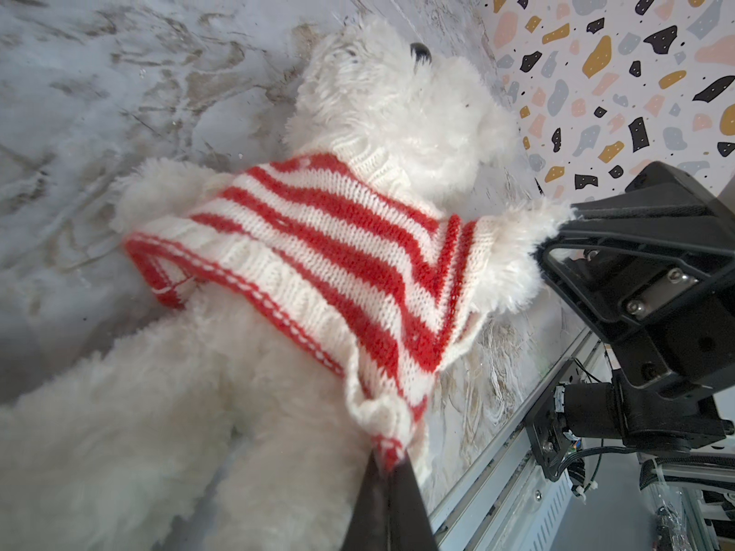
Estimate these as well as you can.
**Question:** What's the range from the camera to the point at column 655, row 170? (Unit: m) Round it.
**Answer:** 0.15 meters.

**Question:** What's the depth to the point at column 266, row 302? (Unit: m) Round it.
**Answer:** 0.09 meters.

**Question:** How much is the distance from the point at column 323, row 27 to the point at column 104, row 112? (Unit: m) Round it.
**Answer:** 0.21 meters.

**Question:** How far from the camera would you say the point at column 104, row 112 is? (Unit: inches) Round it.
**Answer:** 7 inches.

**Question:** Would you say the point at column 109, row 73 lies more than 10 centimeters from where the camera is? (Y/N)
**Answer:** Y.

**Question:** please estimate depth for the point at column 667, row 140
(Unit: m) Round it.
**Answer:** 0.53 meters.

